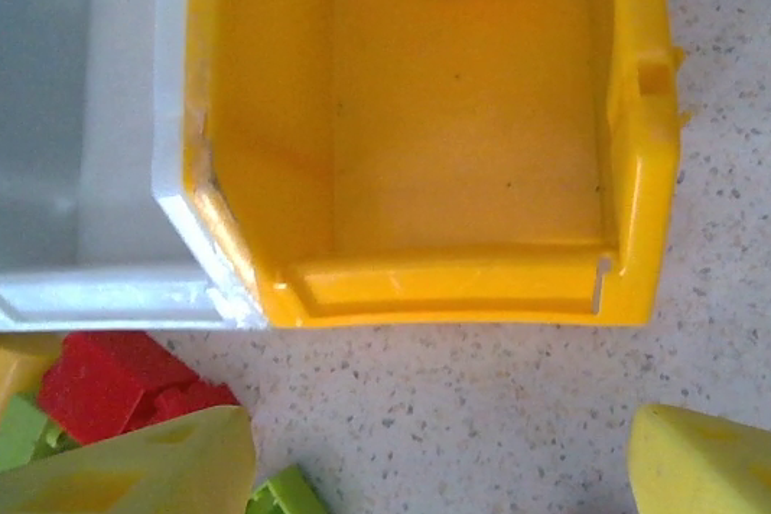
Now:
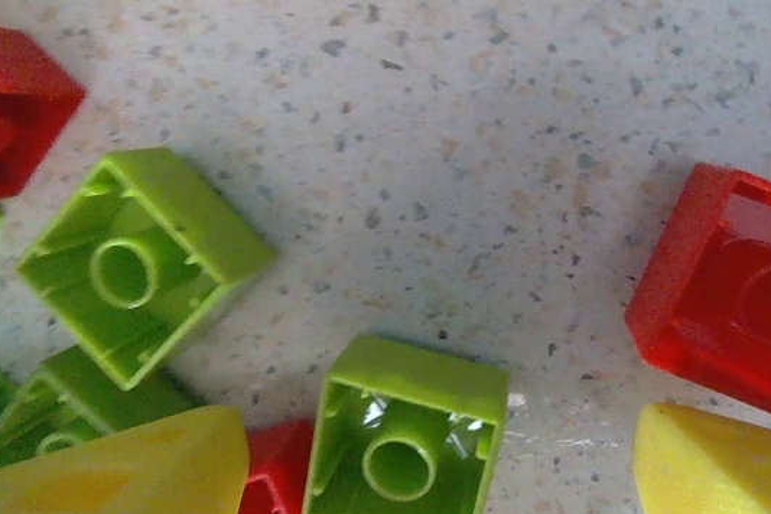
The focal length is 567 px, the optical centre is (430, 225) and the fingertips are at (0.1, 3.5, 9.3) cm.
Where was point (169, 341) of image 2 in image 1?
out of view
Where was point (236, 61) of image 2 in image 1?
[335, 420]
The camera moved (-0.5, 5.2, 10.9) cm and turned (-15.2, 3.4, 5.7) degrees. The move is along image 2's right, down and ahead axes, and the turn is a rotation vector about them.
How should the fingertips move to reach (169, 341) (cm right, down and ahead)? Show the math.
In image 1: out of view, so can't triangulate
Depth ≈ 10.0 cm
Right of the camera = (x - centre x) × depth / focal length = (169 - 430) × 10.0 / 567 = -4.6 cm
Down from the camera = (y - centre y) × depth / focal length = (341 - 225) × 10.0 / 567 = 2.0 cm
Offset = (right, down, depth) - fingertips = (-4.6, 2.0, 10.0) - (0.1, 3.5, 9.3) = (-4.7, -1.5, 0.7) cm
Between the fingers? maybe
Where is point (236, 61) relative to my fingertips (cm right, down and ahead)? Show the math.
In image 1: (335, 420)
Lens distortion: small
Without the rotation = (335, 420) rotated by (15.2, -3.4, -5.7) degrees = (318, 273)
Parallax in y = 273 - 61 = 212 px
Pixels from centre = 273 - 225 = 48 px
Depth = (focal length × move down - pixels from centre × move ahead) / parallax = (567 × 5.2 - 48 × 10.9) / 212 = (2948.4 - 523.2) / 212 = 2425.2 / 212 = 11.4 cm
Right of the camera = (x - centre x) × depth / focal length = (236 - 430) × 11.4 / 567 = -3.9 cm
Down from the camera = (y - centre y) × depth / focal length = (61 - 225) × 11.4 / 567 = -3.3 cm
Offset = (right, down, depth) - fingertips = (-3.9, -3.3, 11.4) - (0.1, 3.5, 9.3) = (-4.0, -6.8, 2.1) cm
Between the fingers? no
